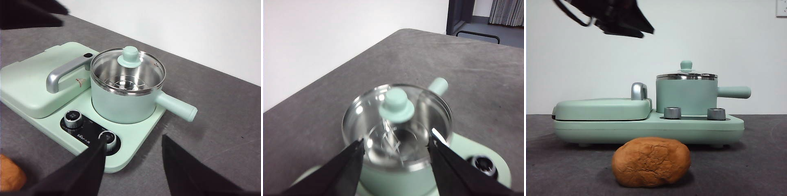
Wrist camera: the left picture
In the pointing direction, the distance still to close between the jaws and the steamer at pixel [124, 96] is 208 mm.
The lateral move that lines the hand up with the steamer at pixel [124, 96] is 17 mm left.
